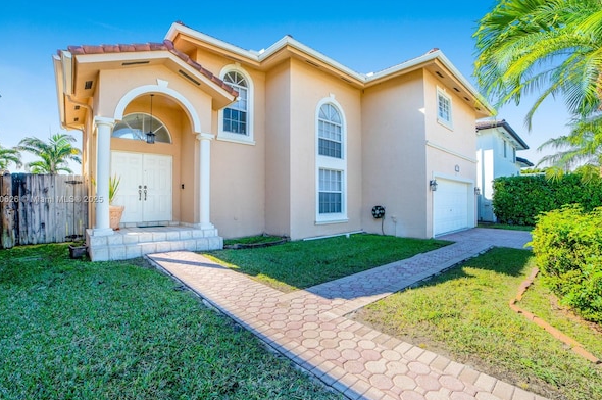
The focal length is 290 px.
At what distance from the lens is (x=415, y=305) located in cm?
442

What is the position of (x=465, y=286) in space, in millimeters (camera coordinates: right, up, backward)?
(3126, -1632, -5465)

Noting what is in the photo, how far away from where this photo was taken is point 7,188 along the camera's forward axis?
28.2 ft

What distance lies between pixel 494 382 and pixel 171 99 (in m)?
9.14

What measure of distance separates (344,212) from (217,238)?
5657 millimetres

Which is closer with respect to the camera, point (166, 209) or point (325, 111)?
point (166, 209)

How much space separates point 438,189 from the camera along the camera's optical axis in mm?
12221

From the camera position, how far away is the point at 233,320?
3.85 m

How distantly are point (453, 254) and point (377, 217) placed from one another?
4.16 metres

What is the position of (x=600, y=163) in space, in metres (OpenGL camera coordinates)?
(9.96, 1.21, -9.61)

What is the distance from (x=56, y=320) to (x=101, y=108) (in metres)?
5.26

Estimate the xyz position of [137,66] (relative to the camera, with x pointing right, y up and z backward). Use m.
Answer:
(-4.26, 3.47, -7.43)

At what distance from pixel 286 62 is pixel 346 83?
10.7 ft

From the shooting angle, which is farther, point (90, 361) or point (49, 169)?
point (49, 169)

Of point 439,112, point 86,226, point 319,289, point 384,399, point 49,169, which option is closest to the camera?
point 384,399

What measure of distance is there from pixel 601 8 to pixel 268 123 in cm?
882

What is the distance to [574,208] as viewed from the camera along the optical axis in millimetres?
6021

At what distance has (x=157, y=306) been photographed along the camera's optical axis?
4.20 m

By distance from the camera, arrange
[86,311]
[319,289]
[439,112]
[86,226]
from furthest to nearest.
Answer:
1. [439,112]
2. [86,226]
3. [319,289]
4. [86,311]

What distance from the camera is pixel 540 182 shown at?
15708mm

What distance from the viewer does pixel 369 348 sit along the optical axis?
3.22 m

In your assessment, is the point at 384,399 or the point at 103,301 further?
the point at 103,301

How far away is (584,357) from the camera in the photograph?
10.2 ft
